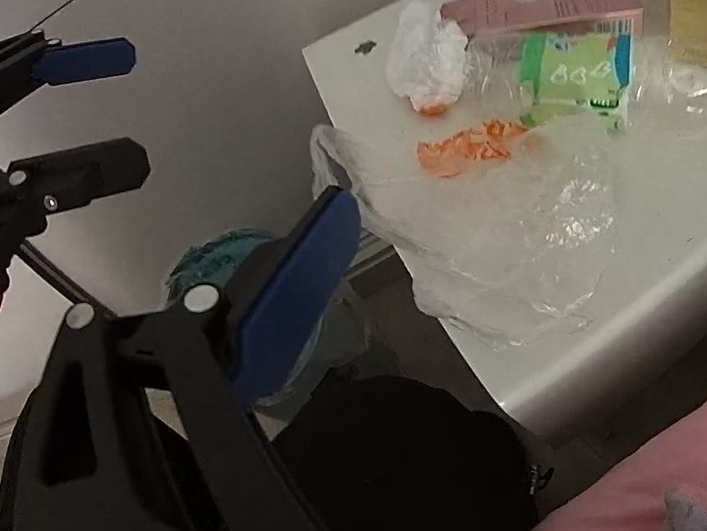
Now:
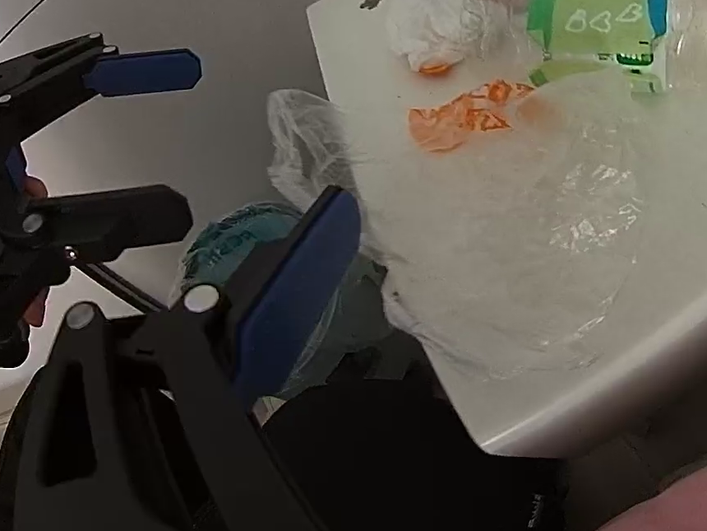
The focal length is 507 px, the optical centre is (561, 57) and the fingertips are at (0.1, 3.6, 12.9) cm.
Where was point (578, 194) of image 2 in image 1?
[571, 202]
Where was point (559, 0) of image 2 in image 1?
[545, 58]
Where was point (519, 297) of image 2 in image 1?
[526, 282]
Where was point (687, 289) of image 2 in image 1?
[653, 273]
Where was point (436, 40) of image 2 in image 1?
[434, 85]
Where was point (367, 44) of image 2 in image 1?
[368, 85]
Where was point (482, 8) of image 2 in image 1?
[476, 60]
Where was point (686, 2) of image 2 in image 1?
[642, 58]
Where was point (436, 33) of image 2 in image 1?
[435, 79]
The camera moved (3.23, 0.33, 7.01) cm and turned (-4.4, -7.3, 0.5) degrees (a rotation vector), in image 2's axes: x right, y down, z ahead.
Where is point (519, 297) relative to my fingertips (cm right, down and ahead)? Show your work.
In image 1: (526, 282)
Lens distortion: large, but it has little effect on this depth
Corrected for the turn = (526, 282) rotated by (4.4, 7.3, -0.5) degrees = (593, 237)
Parallax in x = 593 - 519 = 74 px
Pixels from centre = 593 - 561 = 32 px
Depth = (focal length * move right - pixels from centre * move ahead) / parallax = (507 * 3.23 - 32 * 7.01) / 74 = (1637.61 - 224.32) / 74 = 1413.29 / 74 = 19.1 cm
Right of the camera ≈ -1.7 cm
Down from the camera ≈ 9.8 cm
From the fingertips = (right, down, depth) - fingertips = (-1.7, 9.8, 19.1) - (0.1, 3.6, 12.9) = (-1.8, 6.2, 6.2) cm
Would the fingertips close on that exact spot? no
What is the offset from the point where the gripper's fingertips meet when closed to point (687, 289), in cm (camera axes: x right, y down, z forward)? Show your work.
In image 1: (653, 273)
Lens distortion: large, but it has little effect on this depth
Corrected for the turn = (653, 273) rotated by (4.4, 7.3, -0.5) degrees = (720, 233)
Parallax in y = 233 - 289 = -56 px
Pixels from centre = 233 - 57 = 176 px
Depth = (focal length * move down - pixels from centre * move ahead) / parallax = (507 * 0.33 - 176 * 7.01) / (-56) = (167.31 - 1233.76) / (-56) = -1066.45 / (-56) = 19.0 cm
Right of the camera ≈ 5.2 cm
Down from the camera ≈ 9.7 cm
From the fingertips = (right, down, depth) - fingertips = (5.2, 9.7, 19.0) - (0.1, 3.6, 12.9) = (5.1, 6.1, 6.1) cm
Would the fingertips close on that exact spot? no
